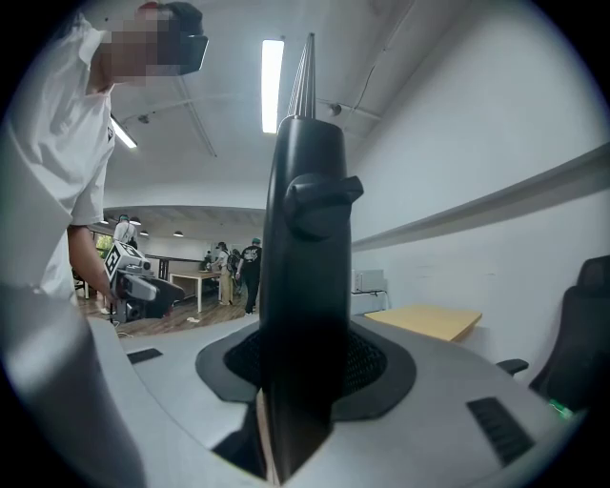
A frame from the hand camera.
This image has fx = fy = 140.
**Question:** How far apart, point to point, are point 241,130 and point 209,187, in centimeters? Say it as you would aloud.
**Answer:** One hundred forty centimetres.

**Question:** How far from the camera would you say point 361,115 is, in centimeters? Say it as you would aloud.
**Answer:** One hundred sixty-five centimetres.

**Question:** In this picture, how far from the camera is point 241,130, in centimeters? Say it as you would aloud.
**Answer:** Two hundred nine centimetres.

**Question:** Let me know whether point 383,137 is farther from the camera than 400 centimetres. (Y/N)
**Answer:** N.

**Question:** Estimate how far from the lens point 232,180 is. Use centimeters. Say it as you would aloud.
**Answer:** Two hundred eighty-three centimetres.

